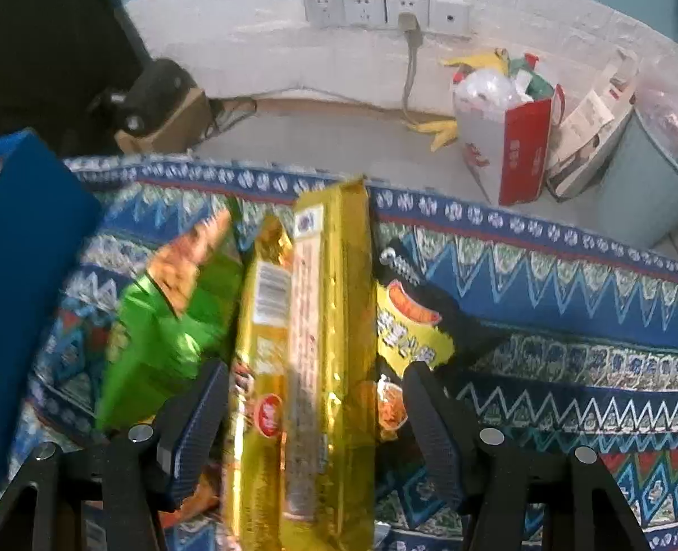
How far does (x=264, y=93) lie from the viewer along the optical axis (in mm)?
824

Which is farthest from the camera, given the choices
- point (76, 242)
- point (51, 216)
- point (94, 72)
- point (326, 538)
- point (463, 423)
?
point (94, 72)

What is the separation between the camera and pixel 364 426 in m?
0.14

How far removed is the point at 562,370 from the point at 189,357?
21.1 cm

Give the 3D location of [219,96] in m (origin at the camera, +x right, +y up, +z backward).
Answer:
(-0.335, 0.519, -0.861)

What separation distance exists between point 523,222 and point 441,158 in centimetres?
58.7

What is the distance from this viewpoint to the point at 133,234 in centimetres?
23.0

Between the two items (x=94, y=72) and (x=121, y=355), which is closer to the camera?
(x=121, y=355)

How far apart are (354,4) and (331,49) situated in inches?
5.33

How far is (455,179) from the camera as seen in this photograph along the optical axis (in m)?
0.70

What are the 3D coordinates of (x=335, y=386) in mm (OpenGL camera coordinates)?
(-1, -46, -140)

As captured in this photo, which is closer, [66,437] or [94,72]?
[66,437]

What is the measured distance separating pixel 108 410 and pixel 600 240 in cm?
29.7

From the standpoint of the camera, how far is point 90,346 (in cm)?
19.5

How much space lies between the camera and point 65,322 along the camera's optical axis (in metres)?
0.20

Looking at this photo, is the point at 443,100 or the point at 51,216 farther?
the point at 443,100

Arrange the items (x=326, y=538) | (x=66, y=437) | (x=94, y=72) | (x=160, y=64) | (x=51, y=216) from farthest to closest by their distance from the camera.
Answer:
(x=160, y=64)
(x=94, y=72)
(x=51, y=216)
(x=66, y=437)
(x=326, y=538)

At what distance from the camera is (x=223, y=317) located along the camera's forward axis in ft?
0.53

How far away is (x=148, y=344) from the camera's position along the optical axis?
140 mm

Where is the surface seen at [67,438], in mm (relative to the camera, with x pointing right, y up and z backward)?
(-186, -114, -166)

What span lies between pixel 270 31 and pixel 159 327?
2.514 ft

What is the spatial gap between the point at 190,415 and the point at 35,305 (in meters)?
0.25

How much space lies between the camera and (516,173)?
55.8 cm
